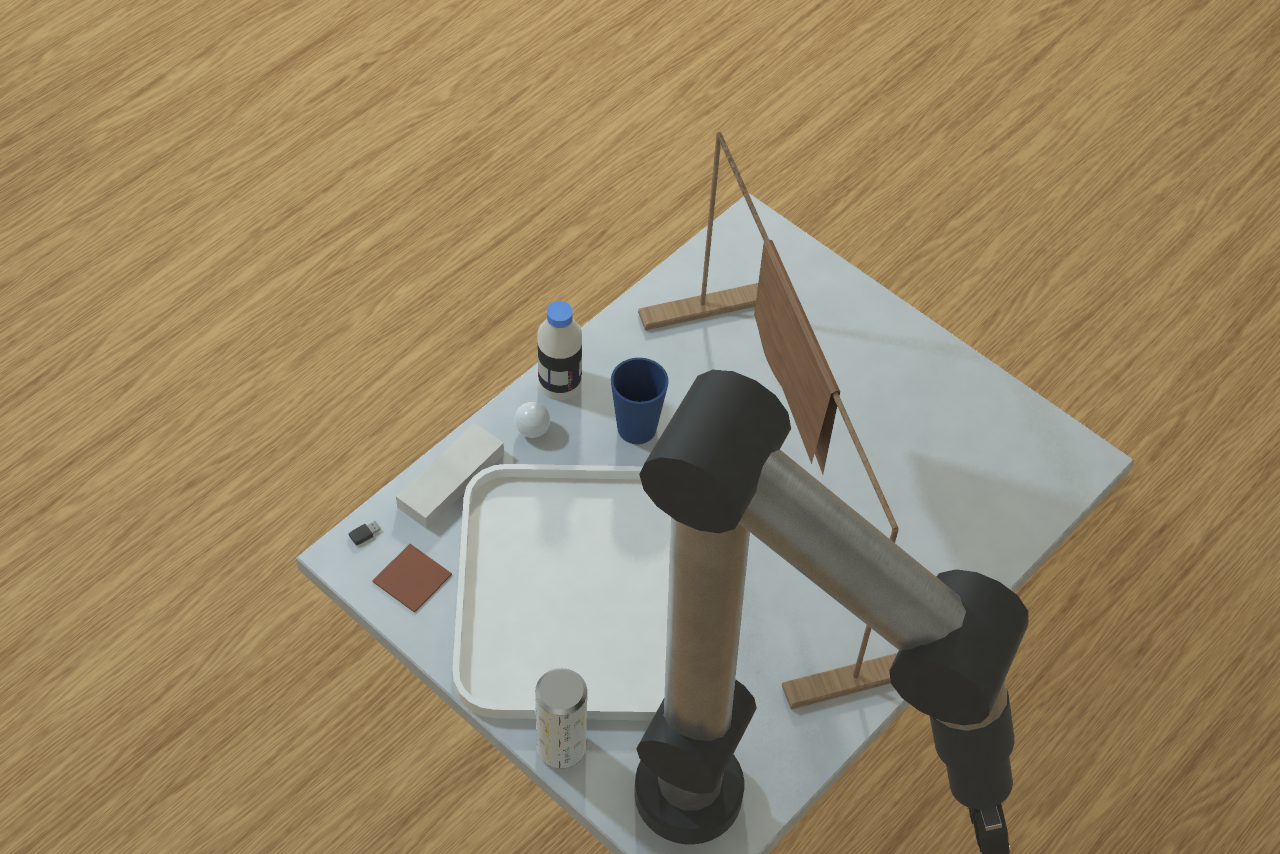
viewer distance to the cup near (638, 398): 2.24m
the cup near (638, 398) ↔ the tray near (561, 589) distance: 0.27m
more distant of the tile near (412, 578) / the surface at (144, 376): the surface at (144, 376)
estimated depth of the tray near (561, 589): 2.11m
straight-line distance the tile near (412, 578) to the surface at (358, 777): 0.72m
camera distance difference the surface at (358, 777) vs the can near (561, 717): 0.84m
